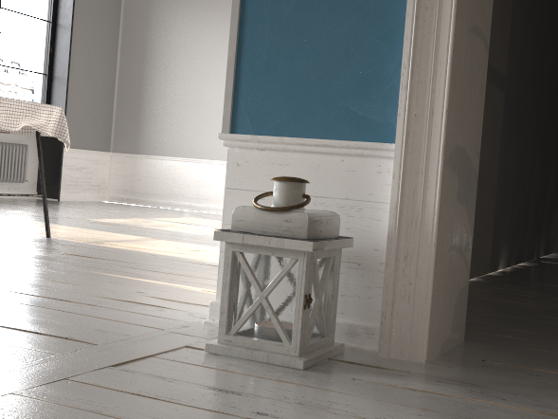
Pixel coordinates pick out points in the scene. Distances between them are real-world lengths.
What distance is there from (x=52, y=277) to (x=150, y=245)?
1.70 meters

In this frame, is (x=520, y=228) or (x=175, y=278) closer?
(x=175, y=278)

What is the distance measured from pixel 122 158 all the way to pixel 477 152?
26.2 ft

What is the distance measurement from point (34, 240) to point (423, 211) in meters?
3.13

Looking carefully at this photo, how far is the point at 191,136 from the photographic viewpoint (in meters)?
9.75

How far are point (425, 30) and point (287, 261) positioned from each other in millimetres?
739

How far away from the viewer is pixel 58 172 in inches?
372

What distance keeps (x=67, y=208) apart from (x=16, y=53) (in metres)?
45.5

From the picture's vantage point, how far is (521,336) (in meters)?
2.85

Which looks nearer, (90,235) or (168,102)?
(90,235)

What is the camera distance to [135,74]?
10.1 metres

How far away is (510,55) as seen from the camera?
4955 mm

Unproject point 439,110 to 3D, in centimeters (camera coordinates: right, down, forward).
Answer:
(44, -27, 227)

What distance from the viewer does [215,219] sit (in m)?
8.30

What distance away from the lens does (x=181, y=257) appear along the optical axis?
4.52 metres

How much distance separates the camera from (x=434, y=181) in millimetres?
2273

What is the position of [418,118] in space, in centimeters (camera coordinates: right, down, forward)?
(38, -25, 229)

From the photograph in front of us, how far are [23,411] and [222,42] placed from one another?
8.29 m

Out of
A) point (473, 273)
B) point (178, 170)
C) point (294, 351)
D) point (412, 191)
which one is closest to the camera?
point (294, 351)

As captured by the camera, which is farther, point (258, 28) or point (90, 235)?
point (90, 235)

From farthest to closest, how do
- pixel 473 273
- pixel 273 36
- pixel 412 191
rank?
pixel 473 273 > pixel 273 36 > pixel 412 191

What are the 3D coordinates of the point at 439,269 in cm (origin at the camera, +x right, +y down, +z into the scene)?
(45, 17, 232)

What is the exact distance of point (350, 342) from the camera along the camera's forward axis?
2399 mm
